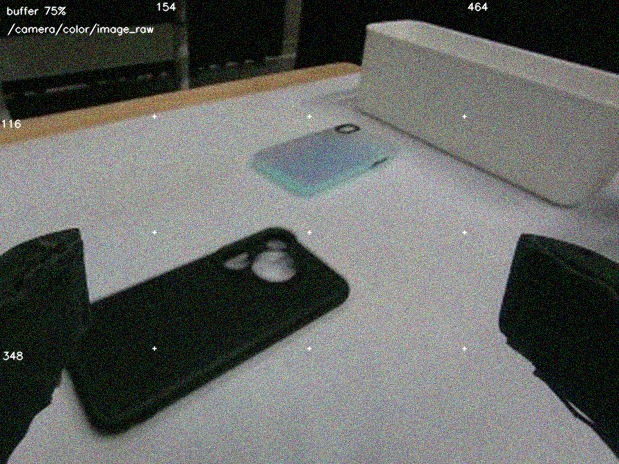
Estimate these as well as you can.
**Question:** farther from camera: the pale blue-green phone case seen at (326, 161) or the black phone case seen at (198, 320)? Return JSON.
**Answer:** {"answer": "pale blue-green phone case"}

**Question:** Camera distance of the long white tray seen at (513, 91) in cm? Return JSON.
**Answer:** {"answer_cm": 36.2}

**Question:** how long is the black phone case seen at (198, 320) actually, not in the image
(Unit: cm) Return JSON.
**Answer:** {"answer_cm": 15.9}

